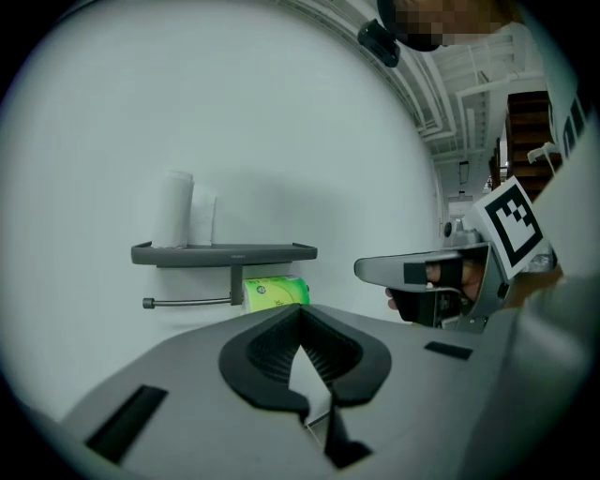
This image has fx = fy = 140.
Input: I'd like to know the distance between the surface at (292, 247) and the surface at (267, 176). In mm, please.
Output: 167 mm
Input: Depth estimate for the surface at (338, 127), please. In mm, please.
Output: 393 mm
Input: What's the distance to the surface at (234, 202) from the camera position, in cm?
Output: 25.6 cm
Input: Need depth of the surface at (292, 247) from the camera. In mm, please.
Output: 243 mm
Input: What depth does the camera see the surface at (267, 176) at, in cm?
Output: 28.6 cm
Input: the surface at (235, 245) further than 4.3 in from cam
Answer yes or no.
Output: yes
